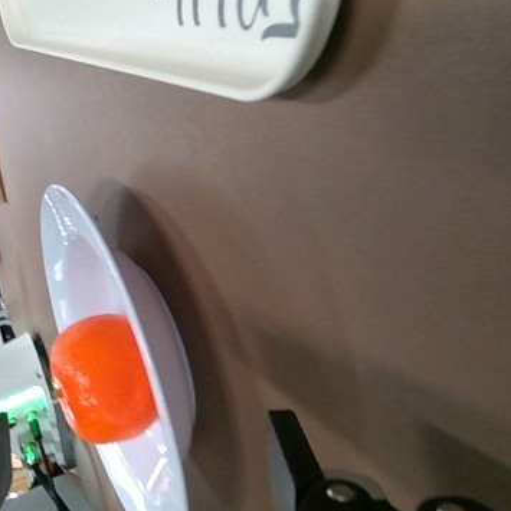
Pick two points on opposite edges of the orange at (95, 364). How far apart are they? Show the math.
Real span ≈ 6.7 cm
Edge pixels: (81, 321), (120, 439)
Apparent span = √((120 − 81)² + (439 − 321)²) = 124 px
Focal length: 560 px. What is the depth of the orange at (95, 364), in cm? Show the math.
Depth = focal length × real span ÷ apparent span = 560 × 6.7 ÷ 124 = 30.3 cm
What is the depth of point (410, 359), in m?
0.142
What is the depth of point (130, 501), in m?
0.356
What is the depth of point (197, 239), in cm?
24.3
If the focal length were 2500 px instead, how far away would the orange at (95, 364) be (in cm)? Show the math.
Depth = focal length × real span ÷ apparent span = 2500 × 6.7 ÷ 124 = 135.1 cm
